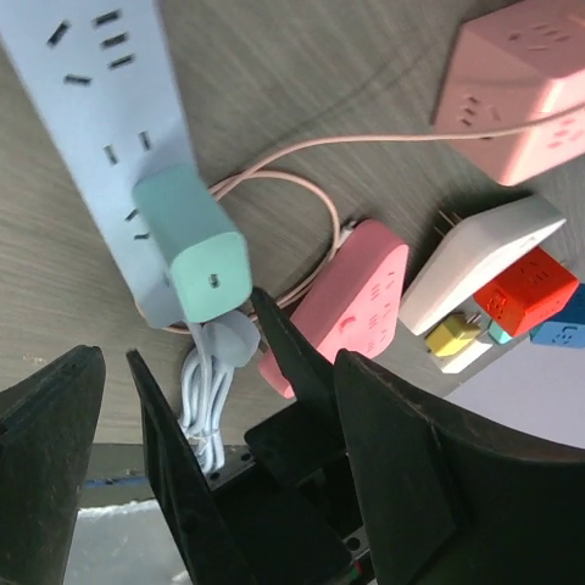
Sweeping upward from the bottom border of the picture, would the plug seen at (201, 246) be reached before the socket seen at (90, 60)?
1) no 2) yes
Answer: 2
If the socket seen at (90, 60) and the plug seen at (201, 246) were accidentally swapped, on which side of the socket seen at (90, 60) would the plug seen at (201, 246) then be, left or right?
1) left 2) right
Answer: 1
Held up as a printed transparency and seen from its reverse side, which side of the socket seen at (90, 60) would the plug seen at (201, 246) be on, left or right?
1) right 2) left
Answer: 2
